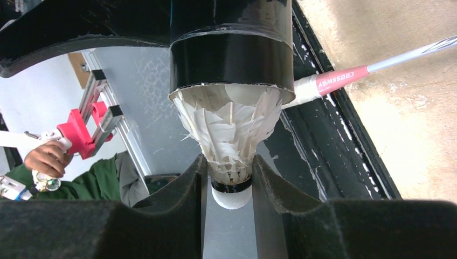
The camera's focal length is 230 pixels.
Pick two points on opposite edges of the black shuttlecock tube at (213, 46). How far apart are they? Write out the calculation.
Physical size ≈ 5.7 cm
Edges: (171, 46), (291, 46)
Apparent size = 291 - 171 = 120 px
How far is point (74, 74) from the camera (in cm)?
226.7
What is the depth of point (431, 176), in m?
0.217
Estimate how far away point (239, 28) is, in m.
0.099
